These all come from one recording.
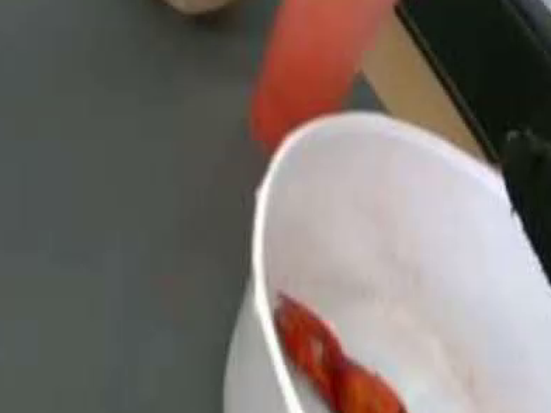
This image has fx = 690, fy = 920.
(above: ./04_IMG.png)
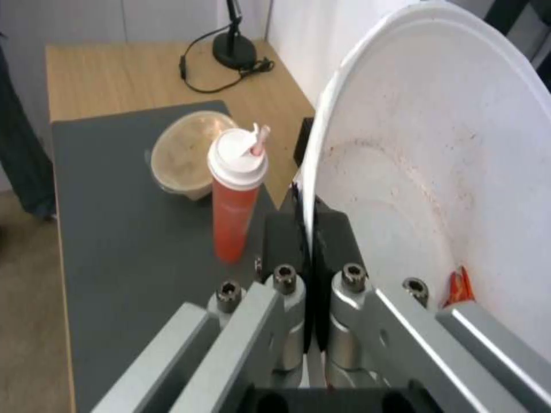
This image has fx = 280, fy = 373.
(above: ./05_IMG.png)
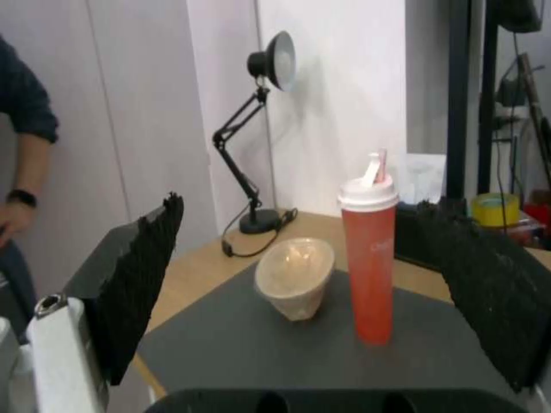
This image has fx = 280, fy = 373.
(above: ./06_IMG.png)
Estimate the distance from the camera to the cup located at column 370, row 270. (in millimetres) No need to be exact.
Around 407 mm.
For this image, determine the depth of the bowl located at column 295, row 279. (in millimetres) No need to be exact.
Around 591 mm.
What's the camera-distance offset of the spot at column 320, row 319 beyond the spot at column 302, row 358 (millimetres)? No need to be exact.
Around 71 mm.
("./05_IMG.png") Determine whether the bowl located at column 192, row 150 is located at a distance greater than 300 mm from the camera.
Yep.
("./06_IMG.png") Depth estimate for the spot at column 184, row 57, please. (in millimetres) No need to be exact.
Around 1267 mm.
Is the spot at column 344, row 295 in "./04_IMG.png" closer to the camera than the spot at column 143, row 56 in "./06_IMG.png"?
Yep.
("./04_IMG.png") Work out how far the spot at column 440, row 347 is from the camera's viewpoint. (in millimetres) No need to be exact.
Around 457 mm.
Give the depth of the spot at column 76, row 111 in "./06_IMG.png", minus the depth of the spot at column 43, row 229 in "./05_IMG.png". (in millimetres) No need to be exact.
-275 mm.
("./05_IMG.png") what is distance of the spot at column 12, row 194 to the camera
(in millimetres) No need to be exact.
Around 1312 mm.
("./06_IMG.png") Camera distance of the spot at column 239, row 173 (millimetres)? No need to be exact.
Around 993 mm.
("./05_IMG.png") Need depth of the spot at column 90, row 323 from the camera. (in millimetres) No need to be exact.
Around 431 mm.
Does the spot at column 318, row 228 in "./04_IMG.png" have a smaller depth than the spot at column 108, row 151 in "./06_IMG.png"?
Yep.
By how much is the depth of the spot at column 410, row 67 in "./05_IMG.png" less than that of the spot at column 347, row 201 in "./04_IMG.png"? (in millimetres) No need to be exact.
251 mm.
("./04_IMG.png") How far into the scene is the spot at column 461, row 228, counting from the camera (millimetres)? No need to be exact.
Around 442 mm.
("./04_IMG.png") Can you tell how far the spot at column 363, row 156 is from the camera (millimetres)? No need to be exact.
Around 418 mm.
